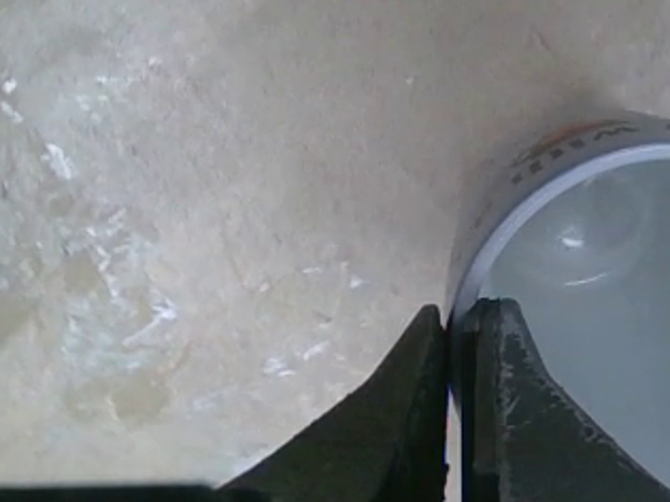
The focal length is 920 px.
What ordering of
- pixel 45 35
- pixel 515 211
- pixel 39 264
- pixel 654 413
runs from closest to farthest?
1. pixel 515 211
2. pixel 654 413
3. pixel 45 35
4. pixel 39 264

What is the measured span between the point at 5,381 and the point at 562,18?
0.16 m

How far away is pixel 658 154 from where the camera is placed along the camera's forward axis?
13.0 cm

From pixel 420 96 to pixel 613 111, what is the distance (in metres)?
0.05

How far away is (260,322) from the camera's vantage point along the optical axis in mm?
237

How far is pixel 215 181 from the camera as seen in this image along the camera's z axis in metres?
0.22

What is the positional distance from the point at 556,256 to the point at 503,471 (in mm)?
133

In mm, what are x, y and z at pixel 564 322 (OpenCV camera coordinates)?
(51, 16, 199)

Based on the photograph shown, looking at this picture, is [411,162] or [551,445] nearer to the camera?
[551,445]

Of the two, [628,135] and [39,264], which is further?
[39,264]

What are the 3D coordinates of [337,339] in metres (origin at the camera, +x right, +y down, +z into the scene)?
(0.002, 0.022, 0.239)

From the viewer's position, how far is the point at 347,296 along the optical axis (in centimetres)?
23.5

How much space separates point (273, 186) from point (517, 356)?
0.391 feet

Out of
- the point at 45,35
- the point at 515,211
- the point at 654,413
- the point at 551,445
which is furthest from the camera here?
the point at 45,35

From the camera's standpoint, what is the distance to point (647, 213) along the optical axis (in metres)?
0.20

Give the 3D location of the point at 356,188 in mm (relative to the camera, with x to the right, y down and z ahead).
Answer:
(6, -15, 224)

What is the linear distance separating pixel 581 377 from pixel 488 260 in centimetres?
5.9

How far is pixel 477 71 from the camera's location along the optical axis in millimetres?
214

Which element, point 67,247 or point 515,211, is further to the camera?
point 67,247

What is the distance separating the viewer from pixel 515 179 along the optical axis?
14.9cm

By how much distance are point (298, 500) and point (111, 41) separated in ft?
0.52

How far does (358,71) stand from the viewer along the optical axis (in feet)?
0.70

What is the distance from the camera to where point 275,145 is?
0.22 meters
